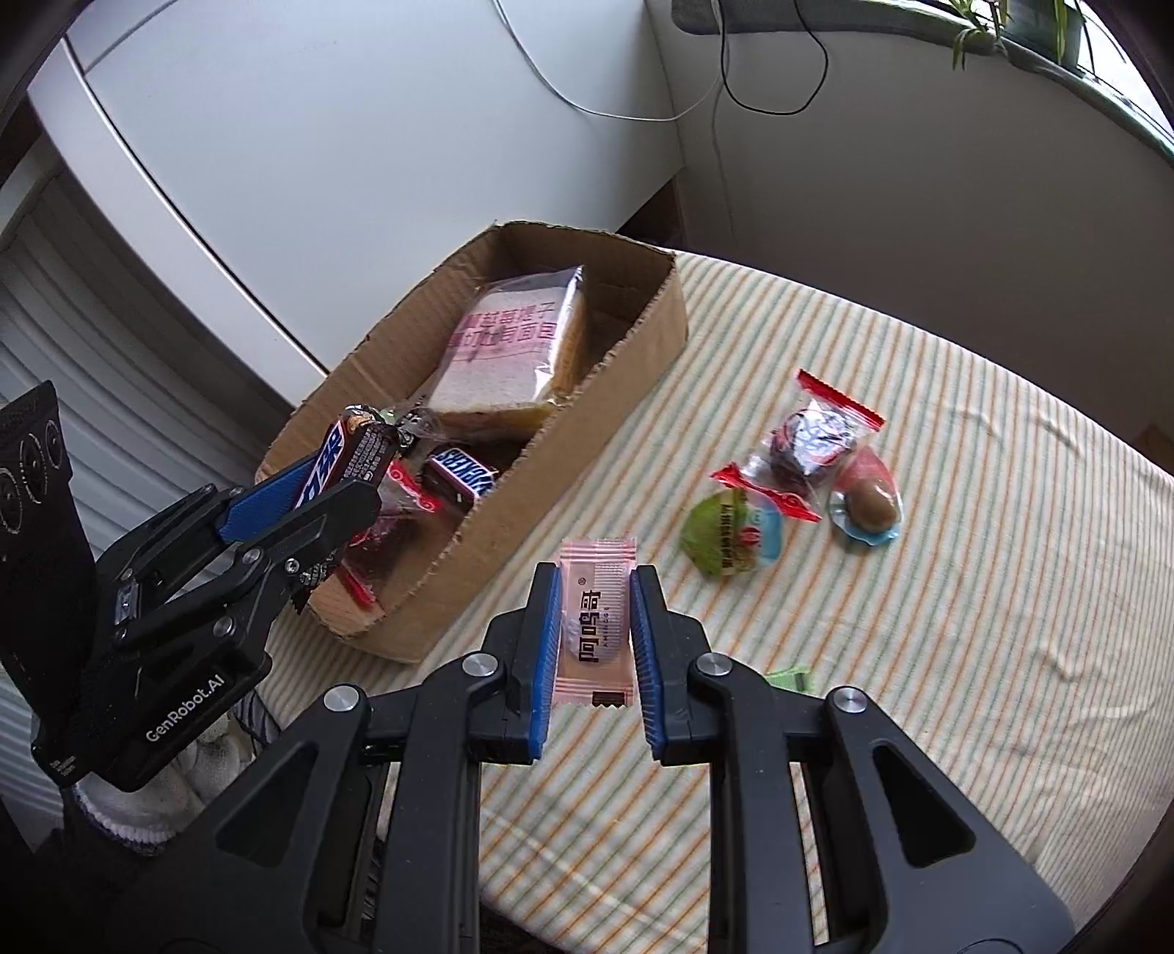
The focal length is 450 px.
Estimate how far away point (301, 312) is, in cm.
29.3
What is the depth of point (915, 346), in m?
0.226
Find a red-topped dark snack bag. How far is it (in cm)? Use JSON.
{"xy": [797, 459], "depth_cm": 18.8}
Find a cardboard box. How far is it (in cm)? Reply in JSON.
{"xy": [633, 286], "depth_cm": 26.6}
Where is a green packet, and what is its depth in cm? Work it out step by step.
Location: (731, 531)
Opposite edges: (731, 488), (731, 574)
Apparent span = 574 − 488 = 86 px
Physical span ≈ 3.9 cm
Depth = focal length × physical span ÷ apparent span = 450 × 3.9 ÷ 86 = 20.4 cm
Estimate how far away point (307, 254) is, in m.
0.275
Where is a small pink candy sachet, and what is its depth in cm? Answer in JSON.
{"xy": [596, 674], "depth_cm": 11.8}
